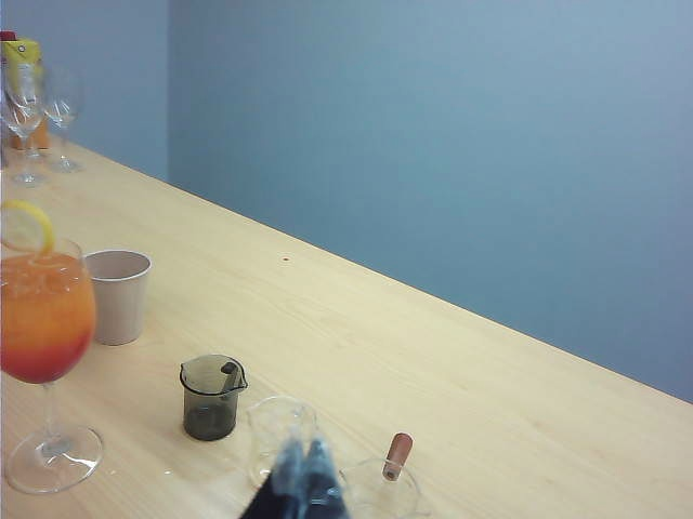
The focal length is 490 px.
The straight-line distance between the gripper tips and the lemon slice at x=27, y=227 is 35.2 cm.
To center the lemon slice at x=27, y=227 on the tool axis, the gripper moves 23.2 cm left and 8.7 cm down.
